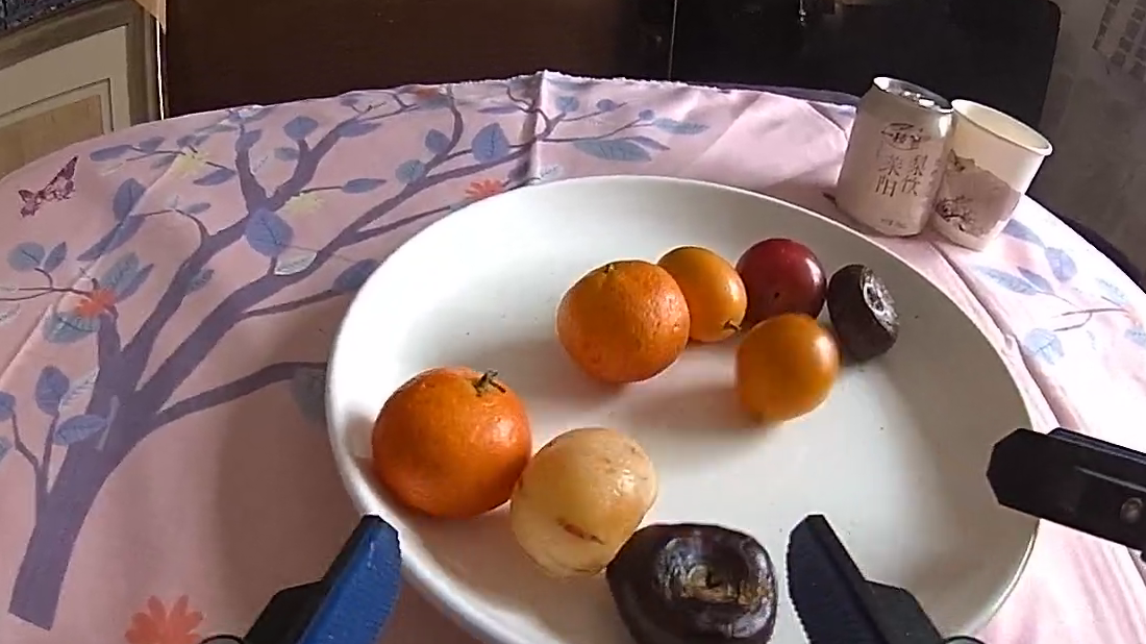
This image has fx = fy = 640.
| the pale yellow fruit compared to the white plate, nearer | The pale yellow fruit |
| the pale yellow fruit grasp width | 32 millimeters |
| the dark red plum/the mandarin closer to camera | The mandarin |
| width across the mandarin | 44 millimeters |
